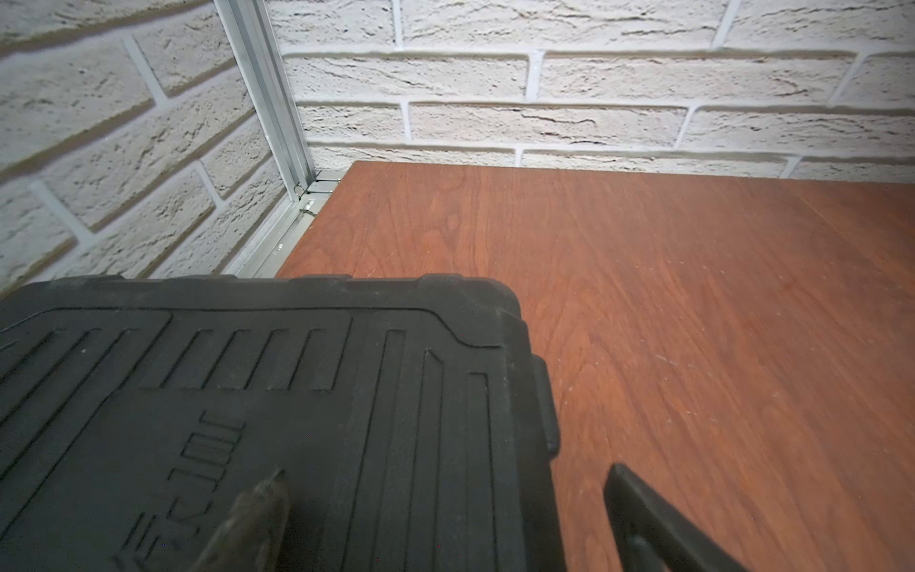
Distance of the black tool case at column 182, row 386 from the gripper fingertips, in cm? 11.3
